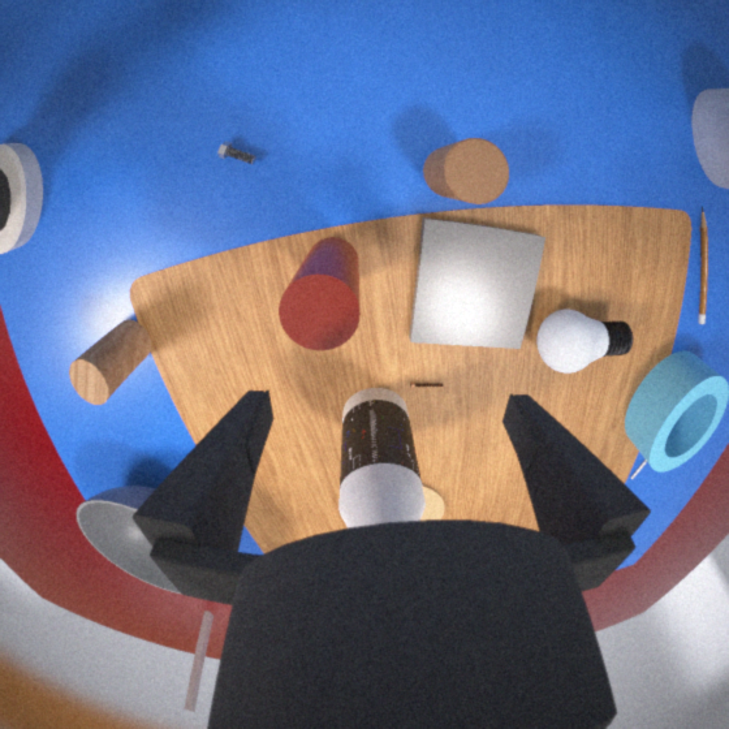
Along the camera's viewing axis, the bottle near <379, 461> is 19.1 centimetres out.
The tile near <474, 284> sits 21.0 centimetres from the camera.
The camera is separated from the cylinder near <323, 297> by 13.1 centimetres.
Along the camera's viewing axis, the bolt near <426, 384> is 25.2 centimetres out.
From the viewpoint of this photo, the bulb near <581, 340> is 19.5 centimetres away.
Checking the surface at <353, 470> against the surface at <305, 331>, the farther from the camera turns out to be the surface at <353, 470>.
